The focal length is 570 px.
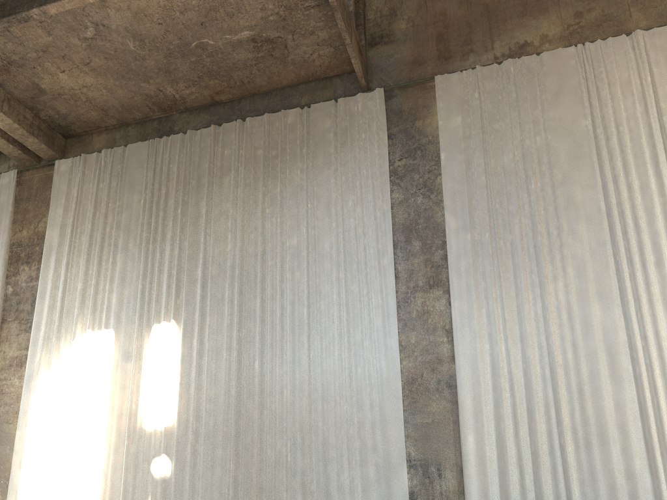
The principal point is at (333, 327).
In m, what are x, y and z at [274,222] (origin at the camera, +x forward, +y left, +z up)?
(10.92, 1.12, 1.99)

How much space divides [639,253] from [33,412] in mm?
11300

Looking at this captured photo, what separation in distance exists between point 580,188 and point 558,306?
207 centimetres

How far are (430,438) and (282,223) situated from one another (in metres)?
4.83

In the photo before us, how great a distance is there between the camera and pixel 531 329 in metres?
8.96

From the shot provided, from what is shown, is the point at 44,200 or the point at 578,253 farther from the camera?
the point at 44,200

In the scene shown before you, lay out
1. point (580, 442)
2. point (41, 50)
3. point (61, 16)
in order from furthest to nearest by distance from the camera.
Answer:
point (41, 50) → point (61, 16) → point (580, 442)

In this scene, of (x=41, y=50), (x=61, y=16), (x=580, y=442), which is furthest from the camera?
(x=41, y=50)

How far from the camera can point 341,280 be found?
10.2 m

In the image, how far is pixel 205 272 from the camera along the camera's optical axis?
1110 centimetres

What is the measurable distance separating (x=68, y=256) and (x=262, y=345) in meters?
5.10

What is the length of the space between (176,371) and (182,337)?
2.11 feet

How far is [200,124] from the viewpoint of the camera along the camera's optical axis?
487 inches

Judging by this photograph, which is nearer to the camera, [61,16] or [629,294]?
[629,294]

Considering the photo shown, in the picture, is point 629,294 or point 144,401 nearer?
point 629,294

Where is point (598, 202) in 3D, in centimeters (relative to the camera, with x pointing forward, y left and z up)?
(922, -427, 202)

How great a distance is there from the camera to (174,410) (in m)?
10.5

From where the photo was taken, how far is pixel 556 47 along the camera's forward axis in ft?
34.1

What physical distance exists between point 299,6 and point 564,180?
18.0ft

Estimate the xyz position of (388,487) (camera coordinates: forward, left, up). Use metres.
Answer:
(8.97, -0.86, -2.52)

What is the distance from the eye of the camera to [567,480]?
8.24 meters

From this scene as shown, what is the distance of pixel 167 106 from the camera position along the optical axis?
12443mm

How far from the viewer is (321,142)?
438 inches
